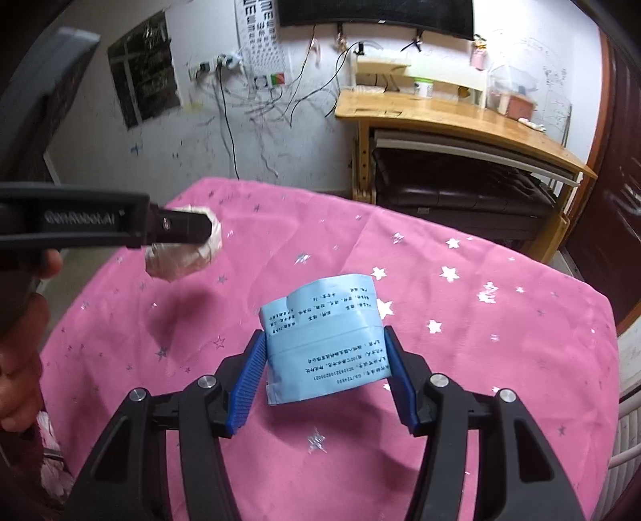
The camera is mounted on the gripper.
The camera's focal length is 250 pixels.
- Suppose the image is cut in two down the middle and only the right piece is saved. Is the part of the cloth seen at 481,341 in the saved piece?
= yes
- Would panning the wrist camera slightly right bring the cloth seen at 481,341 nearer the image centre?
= yes
